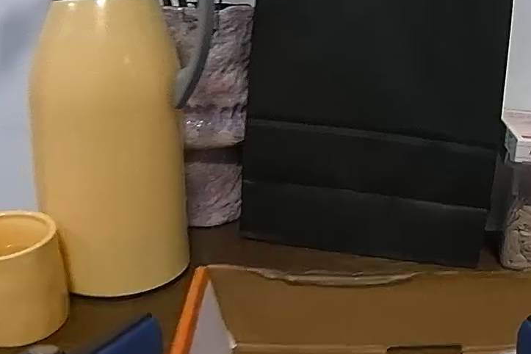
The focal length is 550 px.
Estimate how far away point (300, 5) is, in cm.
50.7
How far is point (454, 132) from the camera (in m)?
0.509
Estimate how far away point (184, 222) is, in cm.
48.9
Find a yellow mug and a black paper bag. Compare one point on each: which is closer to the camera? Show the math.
Yellow mug: at (3, 261), depth ≈ 32.6 cm
Black paper bag: at (378, 49), depth ≈ 50.5 cm
Depths: 32.6 < 50.5
Answer: yellow mug
